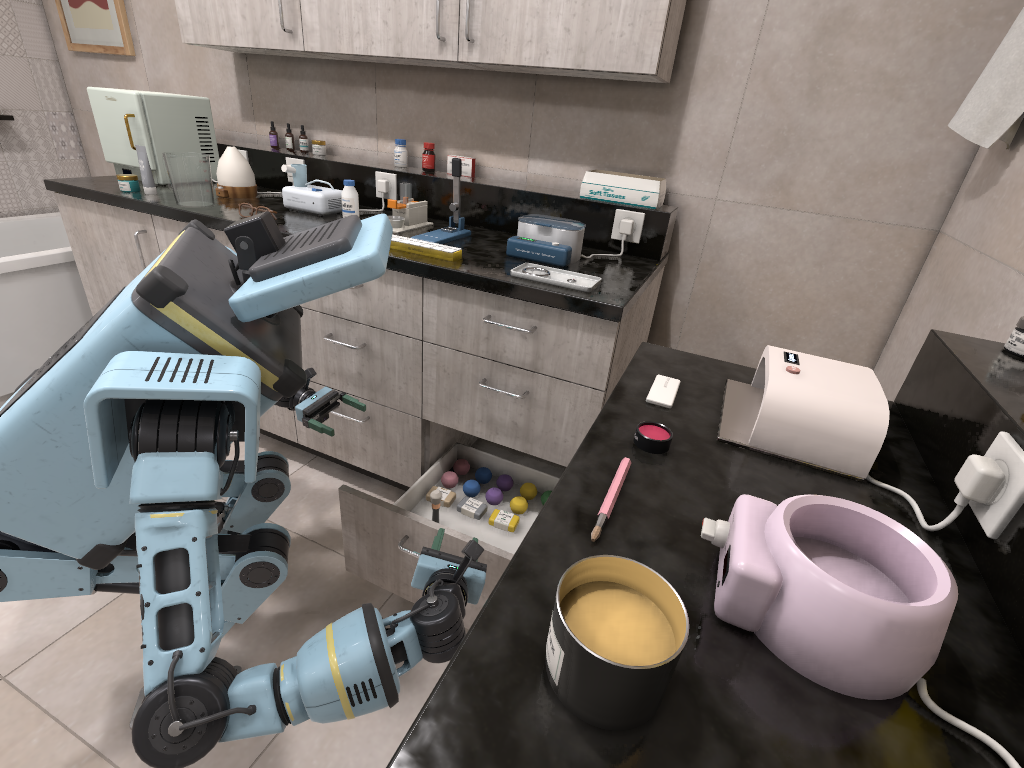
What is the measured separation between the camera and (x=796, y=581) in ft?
1.300

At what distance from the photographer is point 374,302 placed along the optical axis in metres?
1.352

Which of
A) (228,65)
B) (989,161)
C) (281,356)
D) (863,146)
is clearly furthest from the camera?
(228,65)

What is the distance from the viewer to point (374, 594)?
1.366m

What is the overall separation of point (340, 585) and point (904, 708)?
4.244 ft

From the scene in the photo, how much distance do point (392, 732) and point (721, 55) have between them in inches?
71.52

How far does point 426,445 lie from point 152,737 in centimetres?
98.5

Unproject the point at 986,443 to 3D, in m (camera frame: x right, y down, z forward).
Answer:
(0.538, 0.067, 0.572)

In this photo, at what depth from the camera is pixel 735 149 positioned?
1.404m

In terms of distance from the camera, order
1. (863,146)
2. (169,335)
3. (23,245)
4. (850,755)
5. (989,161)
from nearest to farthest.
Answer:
(850,755)
(169,335)
(989,161)
(863,146)
(23,245)

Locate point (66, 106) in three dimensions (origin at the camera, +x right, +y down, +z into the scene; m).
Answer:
(-2.137, -1.331, 2.423)

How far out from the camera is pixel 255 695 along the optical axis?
60.8cm

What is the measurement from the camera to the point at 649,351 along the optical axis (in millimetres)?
965

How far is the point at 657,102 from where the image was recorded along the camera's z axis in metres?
1.436

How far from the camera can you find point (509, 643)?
40.6 centimetres

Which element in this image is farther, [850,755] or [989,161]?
[989,161]

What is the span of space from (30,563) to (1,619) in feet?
2.313

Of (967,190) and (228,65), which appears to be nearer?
(967,190)

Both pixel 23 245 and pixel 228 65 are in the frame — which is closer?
pixel 228 65

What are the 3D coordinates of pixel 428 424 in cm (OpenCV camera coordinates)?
(-24.4, 11.8, 147.6)

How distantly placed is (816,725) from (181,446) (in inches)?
27.73

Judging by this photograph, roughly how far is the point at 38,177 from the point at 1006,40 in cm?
351.9

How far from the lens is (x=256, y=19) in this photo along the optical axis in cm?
160.5
